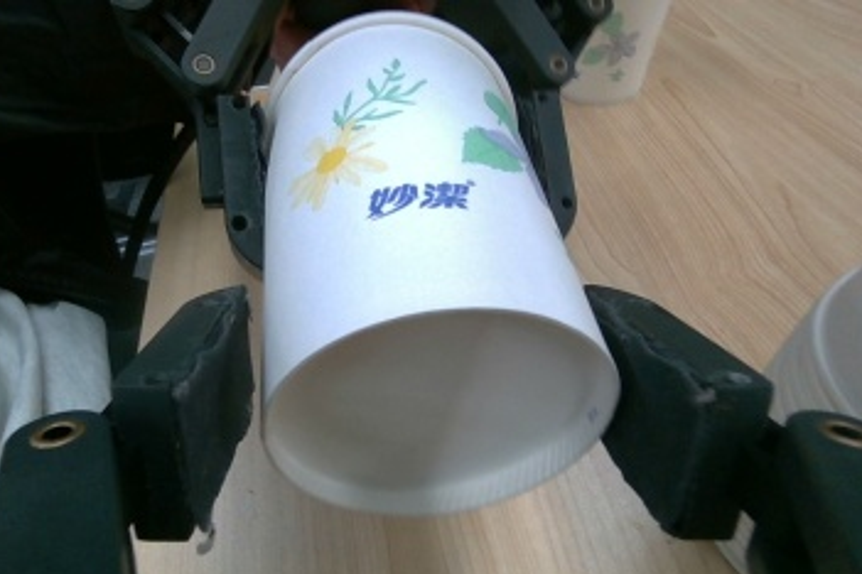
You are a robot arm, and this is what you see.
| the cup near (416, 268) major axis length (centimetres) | 8.8 |
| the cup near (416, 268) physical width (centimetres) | 4.7 |
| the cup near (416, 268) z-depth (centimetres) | 6.6 |
